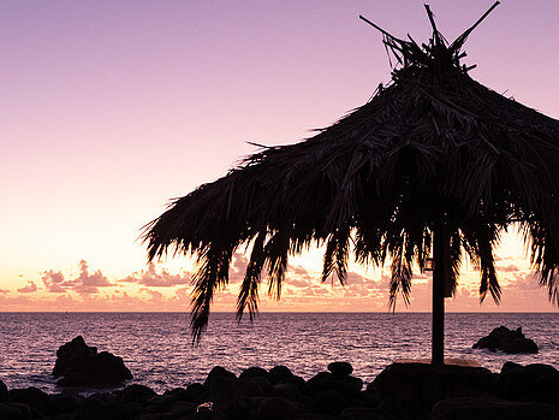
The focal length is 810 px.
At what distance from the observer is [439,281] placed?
33.9 feet

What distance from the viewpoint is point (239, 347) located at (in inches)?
2319

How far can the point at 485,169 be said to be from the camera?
7.73 metres

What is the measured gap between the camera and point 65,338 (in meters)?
67.8

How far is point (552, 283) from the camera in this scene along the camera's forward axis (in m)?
10.9

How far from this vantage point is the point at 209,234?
8.89 metres

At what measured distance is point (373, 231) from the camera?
10.4 m

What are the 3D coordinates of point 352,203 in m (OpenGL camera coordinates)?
(0.66, 0.05, -7.56)

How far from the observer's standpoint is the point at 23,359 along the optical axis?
41.4 m

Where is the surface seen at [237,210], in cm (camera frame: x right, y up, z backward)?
(-45, -1, -863)

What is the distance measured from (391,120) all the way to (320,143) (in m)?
0.78

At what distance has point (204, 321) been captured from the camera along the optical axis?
9.24 meters

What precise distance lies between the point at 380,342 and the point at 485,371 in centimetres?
5699

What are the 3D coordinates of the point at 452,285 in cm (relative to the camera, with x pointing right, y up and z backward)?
(259, -115, -1240)

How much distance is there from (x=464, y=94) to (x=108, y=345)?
5208cm

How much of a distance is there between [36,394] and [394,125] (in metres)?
7.31
